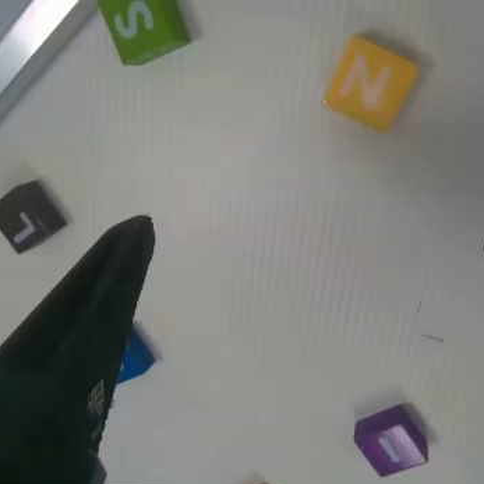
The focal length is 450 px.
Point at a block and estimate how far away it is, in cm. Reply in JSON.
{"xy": [375, 74], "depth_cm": 17.7}
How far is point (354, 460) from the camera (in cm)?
26.6
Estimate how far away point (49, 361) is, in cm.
7.7
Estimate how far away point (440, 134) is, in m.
0.194
